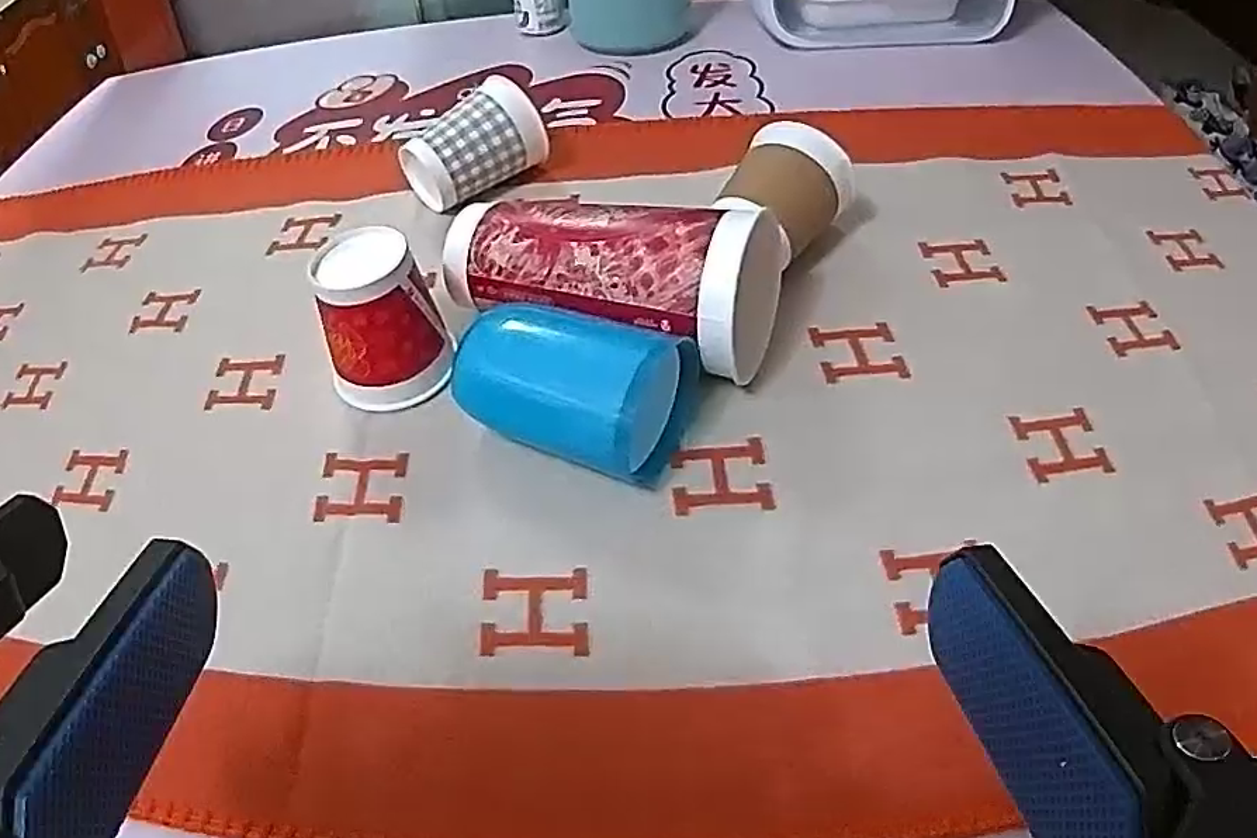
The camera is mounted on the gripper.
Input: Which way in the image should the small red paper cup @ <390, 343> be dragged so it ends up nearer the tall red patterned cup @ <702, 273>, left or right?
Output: Right.
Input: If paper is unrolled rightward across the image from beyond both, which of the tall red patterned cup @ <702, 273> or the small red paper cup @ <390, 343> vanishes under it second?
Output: The tall red patterned cup.
